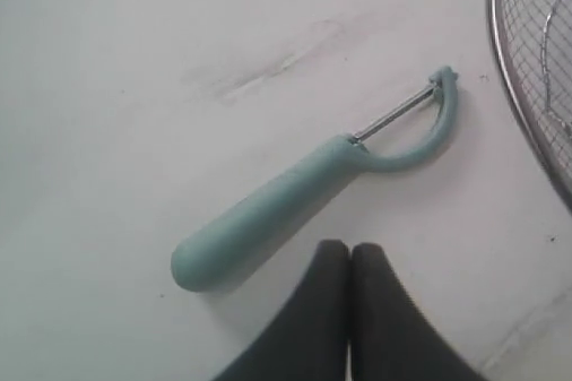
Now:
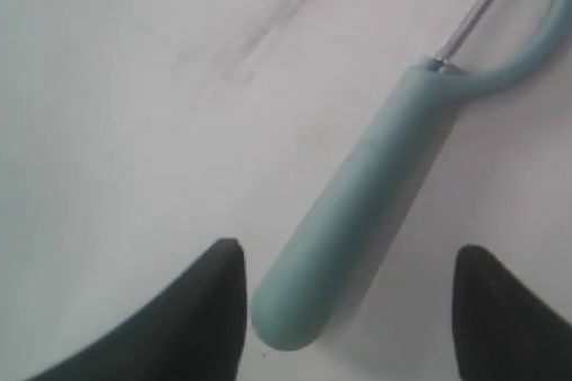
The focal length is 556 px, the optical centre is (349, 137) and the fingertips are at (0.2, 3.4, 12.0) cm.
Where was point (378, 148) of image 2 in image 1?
[301, 176]
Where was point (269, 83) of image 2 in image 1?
[243, 111]
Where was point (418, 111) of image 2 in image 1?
[333, 163]
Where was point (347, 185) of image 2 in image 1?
[273, 191]
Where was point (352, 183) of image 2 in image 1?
[277, 191]
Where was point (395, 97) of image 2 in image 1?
[321, 150]
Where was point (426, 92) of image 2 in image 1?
[343, 153]
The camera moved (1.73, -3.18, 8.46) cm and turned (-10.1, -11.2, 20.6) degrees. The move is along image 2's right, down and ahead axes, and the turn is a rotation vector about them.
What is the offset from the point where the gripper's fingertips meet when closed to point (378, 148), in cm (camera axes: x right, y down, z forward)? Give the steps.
Same point in image 1: (301, 176)
Lens distortion: small
Without the rotation = (301, 176) rotated by (10.1, 11.2, -20.6) degrees = (407, 74)
Parallax in y = 74 − 148 = -74 px
Pixels from centre = 74 − 137 = -63 px
Depth = (focal length × move down − pixels from centre × move ahead) ÷ parallax = (556 × (-3.18) − (-63) × 8.46) ÷ (-74) = (-1768.08 − (-532.98)) ÷ (-74) = -1235.1 ÷ (-74) = 16.7 cm
Right of the camera = (x − centre x) × depth ÷ focal length = (378 − 349) × 16.7 ÷ 556 = 0.9 cm
Down from the camera = (y − centre y) × depth ÷ focal length = (148 − 137) × 16.7 ÷ 556 = 0.3 cm
From the fingertips = (right, down, depth) − fingertips = (0.9, 0.3, 16.7) − (0.2, 3.4, 12.0) = (0.7, -3.1, 4.7) cm
Would closing now pinch that exact spot? no
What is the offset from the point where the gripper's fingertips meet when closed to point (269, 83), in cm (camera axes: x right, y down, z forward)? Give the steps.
Same point in image 1: (243, 111)
Lens distortion: small
Without the rotation = (243, 111) rotated by (10.1, 11.2, -20.6) degrees = (330, 34)
Parallax in x = 330 − 269 = 61 px
Pixels from centre = 330 − 349 = -19 px
Depth = (focal length × move right − pixels from centre × move ahead) ÷ parallax = (556 × 1.73 − (-19) × 8.46) ÷ 61 = (961.88 − (-160.74)) ÷ 61 = 1122.62 ÷ 61 = 18.4 cm
Right of the camera = (x − centre x) × depth ÷ focal length = (269 − 349) × 18.4 ÷ 556 = -2.6 cm
Down from the camera = (y − centre y) × depth ÷ focal length = (83 − 137) × 18.4 ÷ 556 = -1.8 cm
From the fingertips = (right, down, depth) − fingertips = (-2.6, -1.8, 18.4) − (0.2, 3.4, 12.0) = (-2.8, -5.2, 6.4) cm
Would closing now pinch that exact spot? no
